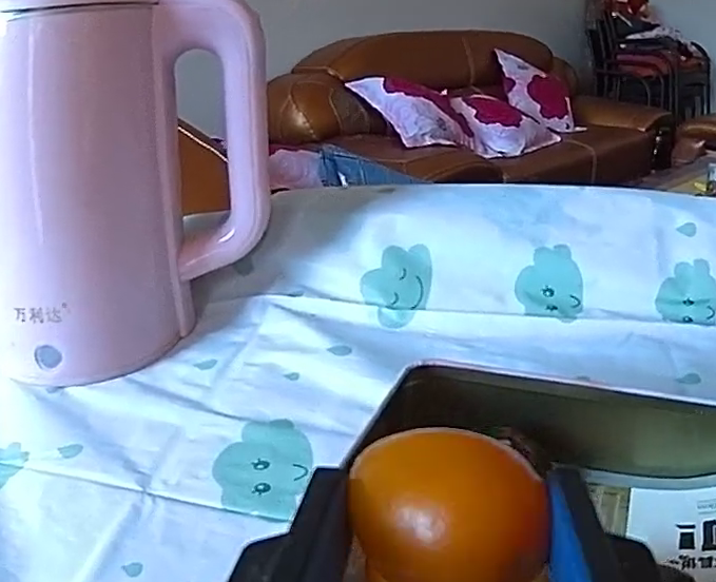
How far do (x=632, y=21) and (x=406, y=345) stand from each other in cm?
395.1

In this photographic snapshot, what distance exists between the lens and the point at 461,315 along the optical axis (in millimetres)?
394

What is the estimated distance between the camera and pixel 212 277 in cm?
44.3

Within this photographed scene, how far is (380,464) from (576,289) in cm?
31.4

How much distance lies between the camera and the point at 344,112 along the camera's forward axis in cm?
234.2

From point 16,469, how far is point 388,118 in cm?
216.7

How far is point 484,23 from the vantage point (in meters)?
3.359

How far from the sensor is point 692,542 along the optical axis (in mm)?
207

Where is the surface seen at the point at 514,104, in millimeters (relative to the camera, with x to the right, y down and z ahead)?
(699, -863, 2822)

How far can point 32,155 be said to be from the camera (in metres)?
0.309

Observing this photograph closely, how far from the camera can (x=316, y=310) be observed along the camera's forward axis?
0.402 metres

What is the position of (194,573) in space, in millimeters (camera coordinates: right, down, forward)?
(-63, 103, 219)

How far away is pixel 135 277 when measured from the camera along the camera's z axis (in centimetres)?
35.1

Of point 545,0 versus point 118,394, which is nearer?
point 118,394

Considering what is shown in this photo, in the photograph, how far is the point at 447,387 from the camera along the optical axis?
266mm

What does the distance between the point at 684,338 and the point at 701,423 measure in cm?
14.6

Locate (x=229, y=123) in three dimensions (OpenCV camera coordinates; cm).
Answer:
(-7.4, -9.4, 35.2)

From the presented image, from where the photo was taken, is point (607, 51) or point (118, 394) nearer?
point (118, 394)

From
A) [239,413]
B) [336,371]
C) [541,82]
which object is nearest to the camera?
[239,413]

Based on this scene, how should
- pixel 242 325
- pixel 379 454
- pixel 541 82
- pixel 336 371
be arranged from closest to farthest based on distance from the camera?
pixel 379 454, pixel 336 371, pixel 242 325, pixel 541 82

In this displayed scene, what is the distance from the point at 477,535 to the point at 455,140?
228.2 centimetres

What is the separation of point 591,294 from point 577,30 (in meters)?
4.243

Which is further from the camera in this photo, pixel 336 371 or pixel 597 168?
pixel 597 168
